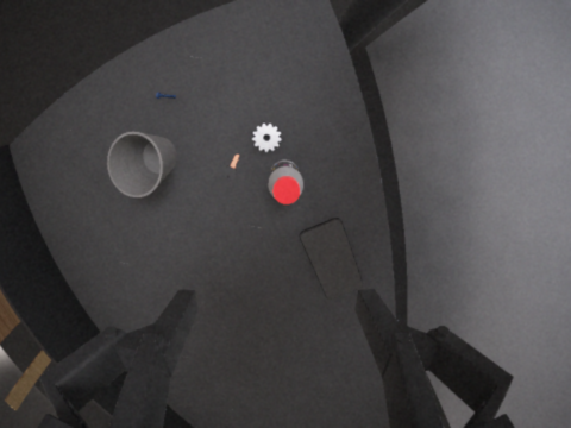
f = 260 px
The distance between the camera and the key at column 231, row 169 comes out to 14.5 inches.
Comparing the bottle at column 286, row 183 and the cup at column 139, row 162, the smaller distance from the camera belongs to the bottle.
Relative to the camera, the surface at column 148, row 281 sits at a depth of 17.2 inches.
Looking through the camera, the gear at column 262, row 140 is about 13.4 inches away.
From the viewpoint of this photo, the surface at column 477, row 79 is 14.9 inches away.
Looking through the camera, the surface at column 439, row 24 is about 15.9 inches away.
